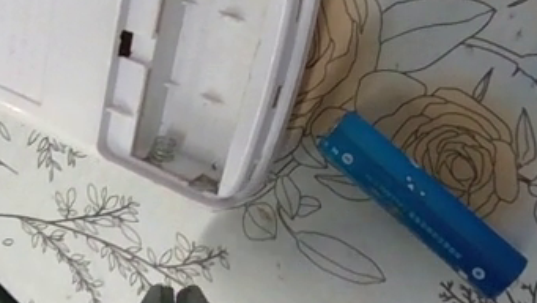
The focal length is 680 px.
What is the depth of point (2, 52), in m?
0.152
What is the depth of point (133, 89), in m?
0.143
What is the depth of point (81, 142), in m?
0.149
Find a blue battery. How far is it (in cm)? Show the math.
Location: (422, 202)
Edges: (334, 128), (512, 282)
Span in pixels = √((512 − 334)² + (282 − 128)²) = 235 px
True span ≈ 4.2 cm
Distance from the camera = focal length × true span ÷ span in pixels = 680 × 4.2 ÷ 235 = 12.2 cm
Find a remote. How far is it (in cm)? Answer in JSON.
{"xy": [27, 5], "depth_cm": 14.4}
